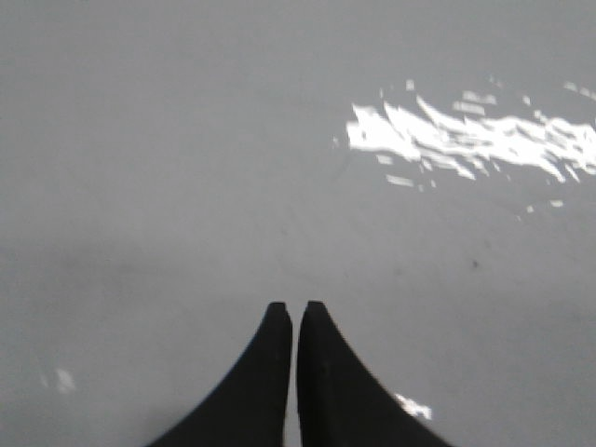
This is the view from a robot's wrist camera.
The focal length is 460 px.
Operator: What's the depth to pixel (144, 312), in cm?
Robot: Depth: 18 centimetres.
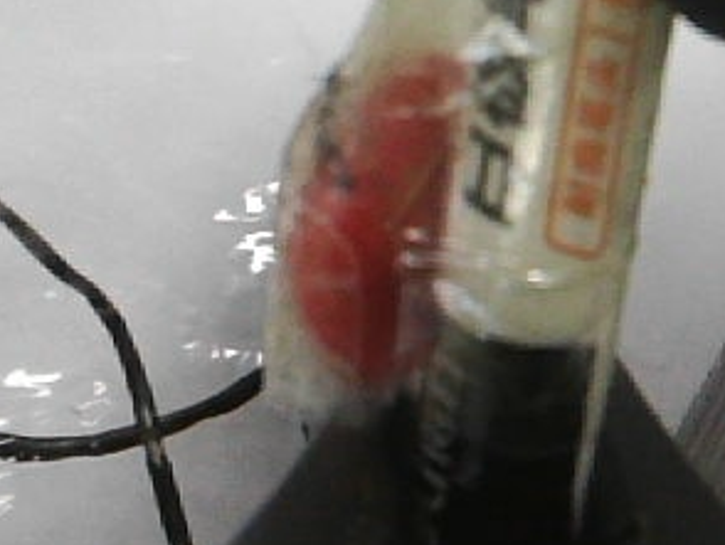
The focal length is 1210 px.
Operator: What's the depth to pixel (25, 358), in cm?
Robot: Depth: 19 centimetres.
